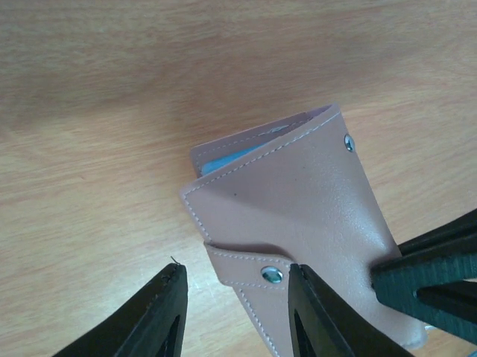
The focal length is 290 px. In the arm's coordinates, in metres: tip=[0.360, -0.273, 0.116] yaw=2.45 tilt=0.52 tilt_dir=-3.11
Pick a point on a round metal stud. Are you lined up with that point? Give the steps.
Round metal stud: pixel (272, 274)
Spot straight below the gripper: (176, 210)
Gap right in the image ≈ 0.024 m
Gap up in the image ≈ -0.011 m
Image right, in the arm's axes = (cos(yaw), sin(yaw)) = (cos(2.45), sin(2.45)) = (-0.770, 0.638)
Image up, in the arm's axes = (-sin(yaw), cos(yaw)) = (-0.638, -0.770)
Move = gap right × image right + gap up × image up = 0.024 × (-0.770, 0.638) + (-0.011) × (-0.638, -0.770) = (-0.011, 0.024) m
Goal = tip + move = (0.360, -0.273) + (-0.011, 0.024) = (0.349, -0.249) m
Length of the move = √((-0.011)² + 0.024²) = 0.026 m
Lined up (within 0.02 m)? 0.026 ≥ 0.02, so no
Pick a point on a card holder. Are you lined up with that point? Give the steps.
Card holder: pixel (282, 197)
Spot straight below the gripper: (176, 210)
Gap right in the image ≈ 0.024 m
Gap up in the image ≈ 0.023 m
Image right, in the arm's axes = (cos(yaw), sin(yaw)) = (cos(2.45), sin(2.45)) = (-0.770, 0.638)
Image up, in the arm's axes = (-sin(yaw), cos(yaw)) = (-0.638, -0.770)
Move = gap right × image right + gap up × image up = 0.024 × (-0.770, 0.638) + 0.023 × (-0.638, -0.770) = (-0.033, -0.002) m
Goal = tip + move = (0.360, -0.273) + (-0.033, -0.002) = (0.327, -0.275) m
Length of the move = √((-0.033)² + (-0.002)²) = 0.033 m
Lined up (within 0.02 m)? 0.033 ≥ 0.02, so no
